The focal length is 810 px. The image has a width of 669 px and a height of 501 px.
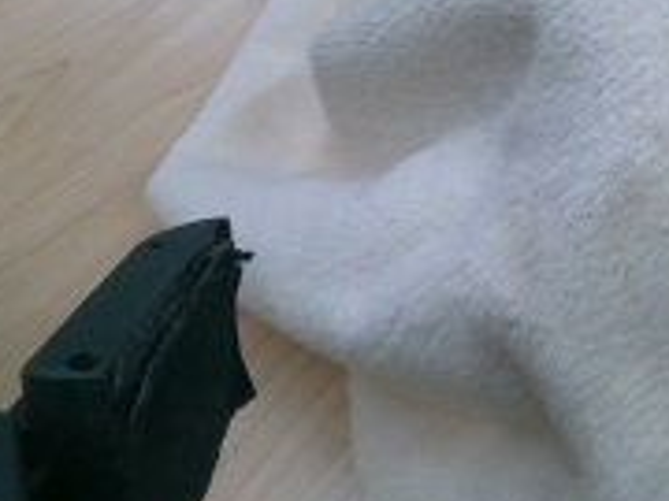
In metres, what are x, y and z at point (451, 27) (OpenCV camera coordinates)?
(0.029, -0.055, 0.196)

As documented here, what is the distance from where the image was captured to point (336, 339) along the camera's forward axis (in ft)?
0.689

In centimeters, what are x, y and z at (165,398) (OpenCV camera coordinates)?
(-1.6, 1.4, 7.9)

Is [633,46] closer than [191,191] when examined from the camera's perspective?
Yes

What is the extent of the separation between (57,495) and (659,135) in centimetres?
12.8

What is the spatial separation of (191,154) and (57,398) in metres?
0.233

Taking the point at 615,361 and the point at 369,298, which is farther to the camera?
the point at 369,298

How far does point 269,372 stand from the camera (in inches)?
10.72

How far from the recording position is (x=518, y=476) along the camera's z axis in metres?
0.197

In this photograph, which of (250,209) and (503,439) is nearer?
(503,439)

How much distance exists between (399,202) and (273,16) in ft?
0.510

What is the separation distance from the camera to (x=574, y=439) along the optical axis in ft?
0.573

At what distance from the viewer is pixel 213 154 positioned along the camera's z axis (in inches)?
11.61

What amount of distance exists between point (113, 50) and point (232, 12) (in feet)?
0.176

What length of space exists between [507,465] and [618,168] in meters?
0.083

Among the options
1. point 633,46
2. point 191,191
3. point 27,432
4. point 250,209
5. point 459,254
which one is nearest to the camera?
point 27,432

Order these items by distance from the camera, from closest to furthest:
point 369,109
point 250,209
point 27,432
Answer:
point 27,432 → point 369,109 → point 250,209

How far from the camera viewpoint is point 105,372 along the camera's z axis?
0.229 ft

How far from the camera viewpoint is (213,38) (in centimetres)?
35.4

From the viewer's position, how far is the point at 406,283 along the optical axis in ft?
0.630

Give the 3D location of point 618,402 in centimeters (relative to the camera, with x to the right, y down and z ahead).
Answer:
(6.1, 3.3, 17.0)

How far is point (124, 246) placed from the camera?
30.5 centimetres

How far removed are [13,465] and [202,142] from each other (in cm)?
24.2
